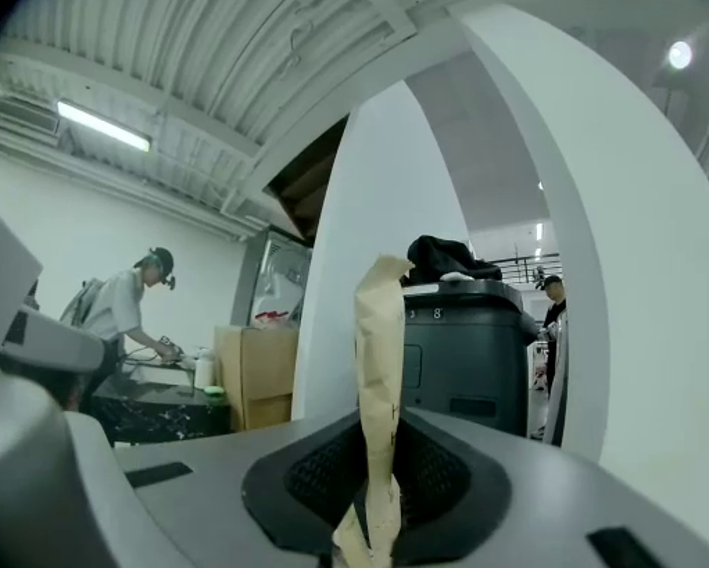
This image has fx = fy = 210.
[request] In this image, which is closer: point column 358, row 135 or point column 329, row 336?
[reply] point column 329, row 336
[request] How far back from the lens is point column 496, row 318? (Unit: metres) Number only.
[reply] 0.461
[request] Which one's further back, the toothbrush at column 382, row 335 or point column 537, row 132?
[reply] point column 537, row 132
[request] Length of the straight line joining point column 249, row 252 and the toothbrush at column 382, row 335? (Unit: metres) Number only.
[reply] 1.997
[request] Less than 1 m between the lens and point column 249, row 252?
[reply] No
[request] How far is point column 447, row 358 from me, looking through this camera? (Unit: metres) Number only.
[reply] 0.492
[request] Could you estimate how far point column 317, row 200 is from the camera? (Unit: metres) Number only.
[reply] 2.200
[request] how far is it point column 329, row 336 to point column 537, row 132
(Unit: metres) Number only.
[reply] 0.867
